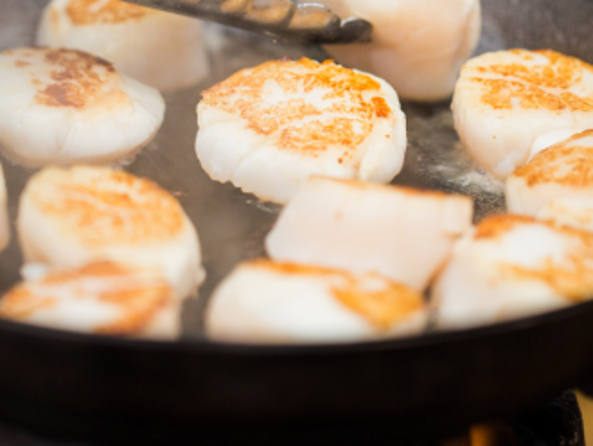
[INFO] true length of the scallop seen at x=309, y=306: 42 millimetres
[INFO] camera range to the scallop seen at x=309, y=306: 237 millimetres
